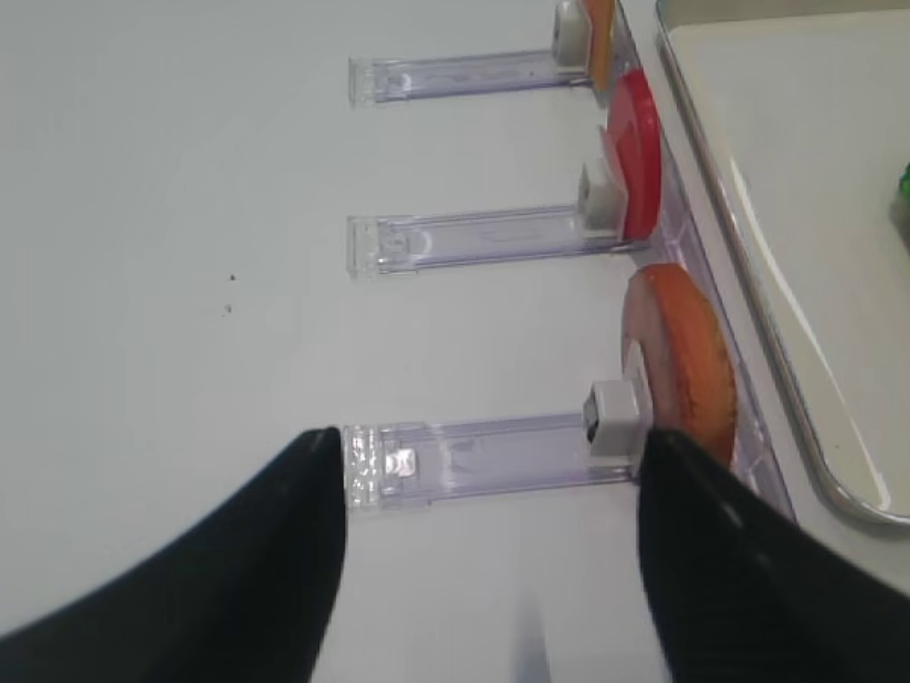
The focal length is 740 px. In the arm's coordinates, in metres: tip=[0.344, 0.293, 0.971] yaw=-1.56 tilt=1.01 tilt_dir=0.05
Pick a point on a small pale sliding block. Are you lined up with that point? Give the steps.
Small pale sliding block: at (613, 415)
Spot straight below the gripper: (521, 672)
Gap right in the image ≈ 0.041 m
Gap up in the image ≈ 0.084 m
Image right, in the arm's axes = (cos(yaw), sin(yaw)) = (cos(-1.56), sin(-1.56)) = (0.011, -1.000)
Image up, in the arm's axes = (-sin(yaw), cos(yaw)) = (1.000, 0.011)
Move = gap right × image right + gap up × image up = 0.041 × (0.011, -1.000) + 0.084 × (1.000, 0.011) = (0.084, -0.040) m
New position = tip + move = (0.344, 0.293) + (0.084, -0.040) = (0.428, 0.253) m
Distance to move = √(0.084² + (-0.040)²) = 0.093 m
Lined up (within 0.02 m)? 0.093 ≥ 0.02, so no
